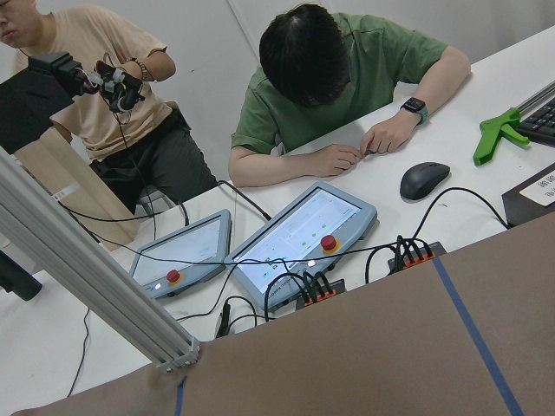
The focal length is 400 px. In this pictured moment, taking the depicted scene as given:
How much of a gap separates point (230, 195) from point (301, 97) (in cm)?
40.3

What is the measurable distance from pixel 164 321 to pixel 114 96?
83.4 cm

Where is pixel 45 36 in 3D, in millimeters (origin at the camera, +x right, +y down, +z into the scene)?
(-760, -555, 1303)

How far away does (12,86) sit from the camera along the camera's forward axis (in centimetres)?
96.7

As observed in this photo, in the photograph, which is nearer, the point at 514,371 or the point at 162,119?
the point at 514,371

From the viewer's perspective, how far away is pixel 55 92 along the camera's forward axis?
0.982 m

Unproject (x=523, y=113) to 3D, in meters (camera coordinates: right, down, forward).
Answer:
(0.502, -0.191, 0.821)

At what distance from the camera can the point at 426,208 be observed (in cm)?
76.8

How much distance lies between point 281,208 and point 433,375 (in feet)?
2.005

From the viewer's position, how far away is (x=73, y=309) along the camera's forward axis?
1107mm

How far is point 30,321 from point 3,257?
0.726 feet

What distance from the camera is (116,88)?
1.128 meters

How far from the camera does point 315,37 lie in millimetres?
826

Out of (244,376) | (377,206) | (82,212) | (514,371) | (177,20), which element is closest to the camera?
(514,371)

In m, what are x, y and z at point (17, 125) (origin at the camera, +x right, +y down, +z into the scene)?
(-0.666, -0.208, 1.021)

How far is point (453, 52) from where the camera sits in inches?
40.35

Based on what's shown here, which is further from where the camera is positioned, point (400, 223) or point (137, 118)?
point (137, 118)

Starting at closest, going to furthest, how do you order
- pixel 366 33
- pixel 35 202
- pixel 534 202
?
pixel 35 202, pixel 534 202, pixel 366 33

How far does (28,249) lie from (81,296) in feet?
0.291

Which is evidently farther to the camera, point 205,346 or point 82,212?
point 82,212

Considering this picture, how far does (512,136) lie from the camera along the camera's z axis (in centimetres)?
78.1

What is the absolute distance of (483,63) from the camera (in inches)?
41.67

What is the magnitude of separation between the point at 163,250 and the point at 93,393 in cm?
43.8
